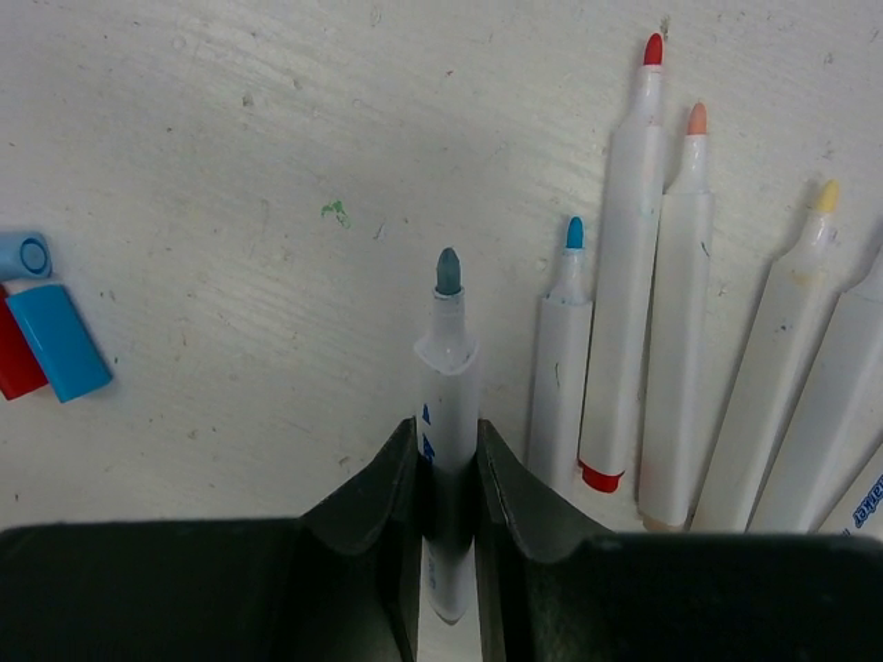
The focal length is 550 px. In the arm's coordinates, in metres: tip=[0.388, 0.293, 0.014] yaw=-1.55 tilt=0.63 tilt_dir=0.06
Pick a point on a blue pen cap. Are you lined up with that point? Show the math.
Blue pen cap: pixel (60, 341)
Spot straight below the gripper: (447, 404)
Gap right in the image ~ -0.102 m
Gap up in the image ~ 0.019 m
Image right, in the arm's axes = (cos(yaw), sin(yaw)) = (cos(-1.55), sin(-1.55)) = (0.021, -1.000)
Image up, in the arm's axes = (-sin(yaw), cos(yaw)) = (1.000, 0.021)
Move = gap right * image right + gap up * image up = -0.102 * (0.021, -1.000) + 0.019 * (1.000, 0.021) = (0.017, 0.102) m
Goal = tip + move = (0.388, 0.293) + (0.017, 0.102) = (0.405, 0.395) m
Length of the move = sqrt(0.017**2 + 0.102**2) = 0.103 m
Lined up (within 0.02 m)? 0.103 >= 0.02, so no
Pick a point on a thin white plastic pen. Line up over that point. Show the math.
Thin white plastic pen: pixel (687, 200)
Spot straight below the gripper: (447, 404)
Gap right in the image ~ 0.057 m
Gap up in the image ~ 0.055 m
Image right, in the arm's axes = (cos(yaw), sin(yaw)) = (cos(-1.55), sin(-1.55)) = (0.021, -1.000)
Image up, in the arm's axes = (-sin(yaw), cos(yaw)) = (1.000, 0.021)
Move = gap right * image right + gap up * image up = 0.057 * (0.021, -1.000) + 0.055 * (1.000, 0.021) = (0.056, -0.056) m
Goal = tip + move = (0.388, 0.293) + (0.056, -0.056) = (0.444, 0.237) m
Length of the move = sqrt(0.056**2 + (-0.056)**2) = 0.079 m
Lined up before moving (within 0.02 m)? 0.079 >= 0.02, so no
